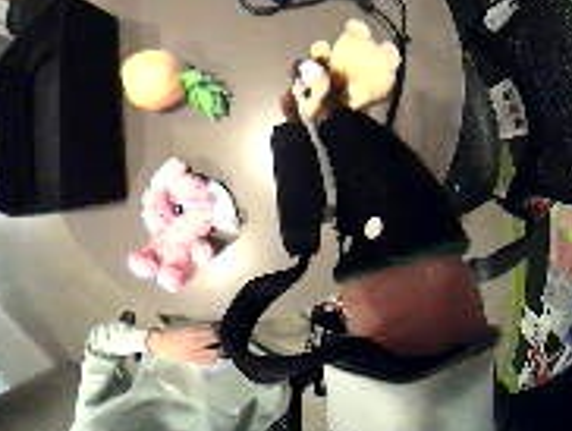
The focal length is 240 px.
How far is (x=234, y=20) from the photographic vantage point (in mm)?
292

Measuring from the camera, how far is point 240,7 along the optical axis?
0.938ft

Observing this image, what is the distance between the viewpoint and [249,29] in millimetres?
294

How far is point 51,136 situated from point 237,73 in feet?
1.600

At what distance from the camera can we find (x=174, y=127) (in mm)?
345

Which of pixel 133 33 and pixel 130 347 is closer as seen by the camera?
pixel 133 33

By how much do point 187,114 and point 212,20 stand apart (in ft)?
0.549

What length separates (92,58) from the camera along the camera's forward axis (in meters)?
0.269

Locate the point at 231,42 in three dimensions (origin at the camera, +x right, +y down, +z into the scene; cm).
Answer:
(-7.5, -26.2, 30.2)

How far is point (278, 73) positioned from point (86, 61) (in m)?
0.329

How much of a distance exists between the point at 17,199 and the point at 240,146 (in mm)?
587

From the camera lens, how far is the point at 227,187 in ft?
1.156

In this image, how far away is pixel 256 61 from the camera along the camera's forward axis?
0.304 metres

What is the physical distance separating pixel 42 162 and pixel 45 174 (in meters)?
0.037

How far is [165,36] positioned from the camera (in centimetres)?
30.9

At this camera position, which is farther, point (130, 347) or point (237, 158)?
point (130, 347)

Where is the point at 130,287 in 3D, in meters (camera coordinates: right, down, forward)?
(-0.299, 0.164, 0.431)

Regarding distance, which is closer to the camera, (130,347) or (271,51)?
(271,51)

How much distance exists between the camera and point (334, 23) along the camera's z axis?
0.279 metres

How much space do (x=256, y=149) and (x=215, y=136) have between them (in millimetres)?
67

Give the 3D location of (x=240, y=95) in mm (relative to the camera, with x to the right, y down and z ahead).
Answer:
(-62, -172, 319)
